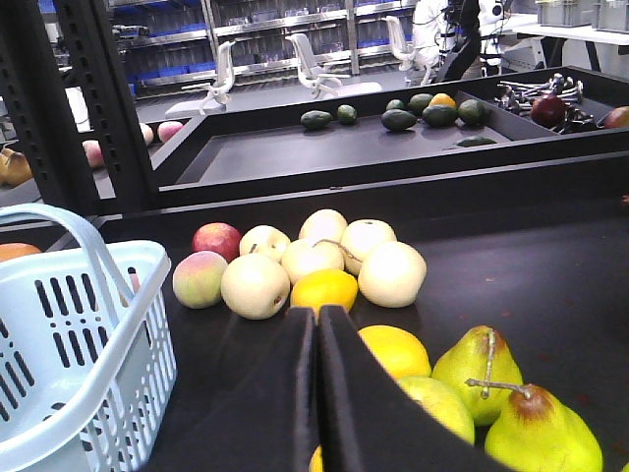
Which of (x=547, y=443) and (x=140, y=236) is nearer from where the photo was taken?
(x=547, y=443)

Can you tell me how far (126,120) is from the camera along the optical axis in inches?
32.53

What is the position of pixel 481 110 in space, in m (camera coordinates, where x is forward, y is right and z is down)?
(1.261, 0.437, -0.286)

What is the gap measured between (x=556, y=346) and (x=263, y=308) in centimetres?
32.3

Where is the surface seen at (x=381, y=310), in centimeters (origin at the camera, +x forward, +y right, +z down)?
(59.6, 8.6, 10.9)

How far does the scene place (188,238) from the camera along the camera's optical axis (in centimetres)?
84.3

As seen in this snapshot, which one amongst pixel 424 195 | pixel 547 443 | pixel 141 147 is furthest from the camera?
pixel 141 147

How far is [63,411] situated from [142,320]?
11.6 cm

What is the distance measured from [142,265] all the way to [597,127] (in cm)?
97.1

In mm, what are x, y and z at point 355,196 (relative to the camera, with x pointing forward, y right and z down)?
(802, 72, -41)

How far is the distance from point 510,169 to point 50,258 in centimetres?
66.0

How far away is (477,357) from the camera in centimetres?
39.7

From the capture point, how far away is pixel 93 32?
0.75m

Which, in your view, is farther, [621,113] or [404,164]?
[621,113]

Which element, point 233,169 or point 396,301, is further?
point 233,169

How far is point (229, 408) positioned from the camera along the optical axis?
7.4 cm

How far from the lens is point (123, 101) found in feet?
2.71

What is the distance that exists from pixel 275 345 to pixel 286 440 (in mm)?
31

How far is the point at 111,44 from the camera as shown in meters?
0.80

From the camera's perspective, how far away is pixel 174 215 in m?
0.82

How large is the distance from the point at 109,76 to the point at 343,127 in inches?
31.85

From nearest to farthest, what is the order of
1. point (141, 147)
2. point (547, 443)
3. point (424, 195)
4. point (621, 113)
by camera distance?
point (547, 443) → point (424, 195) → point (141, 147) → point (621, 113)

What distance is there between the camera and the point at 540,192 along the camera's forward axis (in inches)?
31.29
